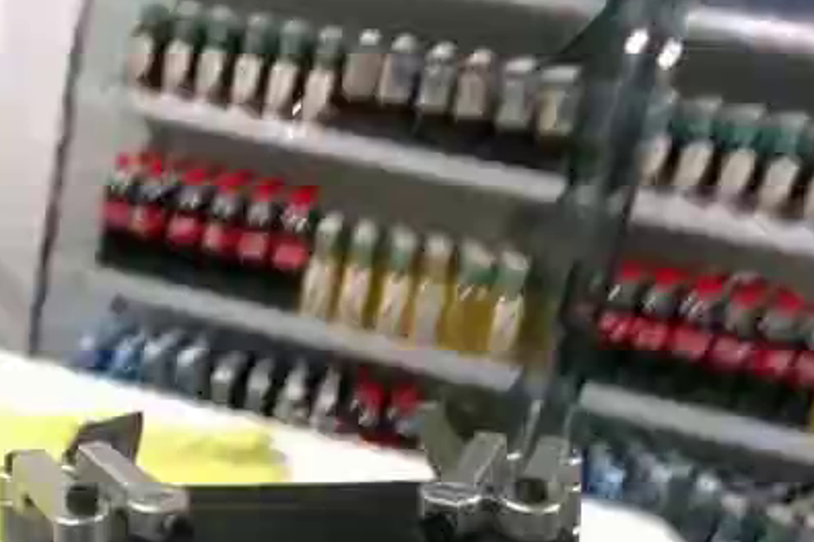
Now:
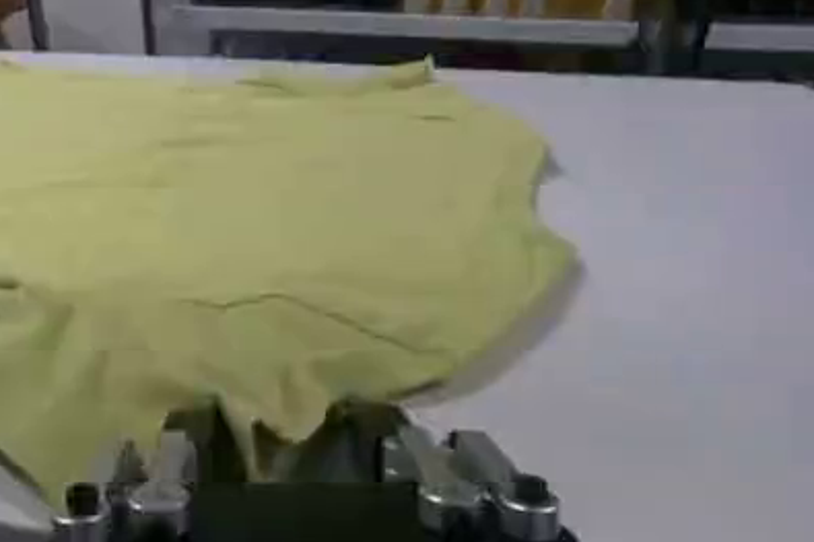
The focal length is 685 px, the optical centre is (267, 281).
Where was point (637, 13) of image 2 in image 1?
[518, 359]
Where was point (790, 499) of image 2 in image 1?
out of view
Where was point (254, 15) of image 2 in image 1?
[152, 289]
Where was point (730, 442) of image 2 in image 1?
out of view
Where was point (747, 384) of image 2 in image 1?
out of view
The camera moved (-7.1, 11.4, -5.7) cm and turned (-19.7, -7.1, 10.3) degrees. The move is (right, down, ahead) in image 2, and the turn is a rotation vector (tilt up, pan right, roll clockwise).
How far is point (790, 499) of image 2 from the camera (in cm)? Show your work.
Same point in image 1: out of view, so can't triangulate
Depth ≈ 20.5 cm
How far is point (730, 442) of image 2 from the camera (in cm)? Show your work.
Same point in image 1: out of view, so can't triangulate
Depth ≈ 22.6 cm
